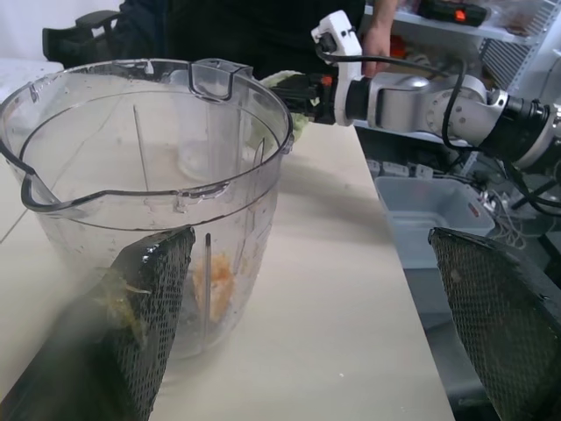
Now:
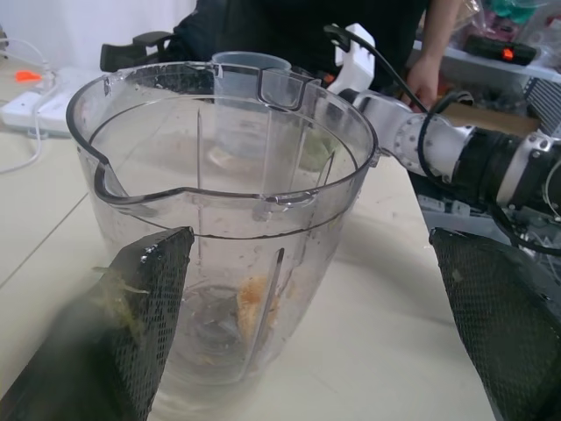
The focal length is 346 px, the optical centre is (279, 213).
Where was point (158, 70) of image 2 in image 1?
[86, 72]
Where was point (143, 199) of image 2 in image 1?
[71, 204]
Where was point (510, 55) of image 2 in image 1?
[462, 17]
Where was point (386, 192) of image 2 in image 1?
[340, 164]
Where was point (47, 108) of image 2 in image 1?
out of view
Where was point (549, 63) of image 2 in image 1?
[499, 23]
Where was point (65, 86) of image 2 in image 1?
[4, 80]
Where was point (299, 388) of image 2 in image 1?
[259, 353]
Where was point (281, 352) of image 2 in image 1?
[242, 323]
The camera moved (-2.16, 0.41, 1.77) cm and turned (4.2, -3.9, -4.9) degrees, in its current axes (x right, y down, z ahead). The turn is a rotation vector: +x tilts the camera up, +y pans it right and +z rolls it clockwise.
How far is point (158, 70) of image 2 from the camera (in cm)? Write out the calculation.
Match in image 1: (86, 72)
Lens distortion: small
With the camera's turn undone = (86, 72) rotated by (-4.2, 3.9, 4.9) degrees = (131, 91)
Shift in x = 131 − 158 = -27 px
Pixels from centre = 131 − 279 = -148 px
Depth = (focal length × move right − pixels from centre × move ahead) / shift = (346 × (-2.16) − (-148) × 1.77) / (-27) = (-747.36 − (-261.96)) / (-27) = -485.4 / (-27) = 18.0 cm
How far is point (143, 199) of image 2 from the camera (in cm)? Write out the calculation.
Match in image 1: (71, 204)
Lens distortion: small
With the camera's turn undone = (71, 204) rotated by (-4.2, 3.9, 4.9) degrees = (102, 213)
Shift in x = 102 − 143 = -41 px
Pixels from centre = 102 − 279 = -177 px
Depth = (focal length × move right − pixels from centre × move ahead) / shift = (346 × (-2.16) − (-177) × 1.77) / (-41) = (-747.36 − (-313.29)) / (-41) = -434.07 / (-41) = 10.6 cm
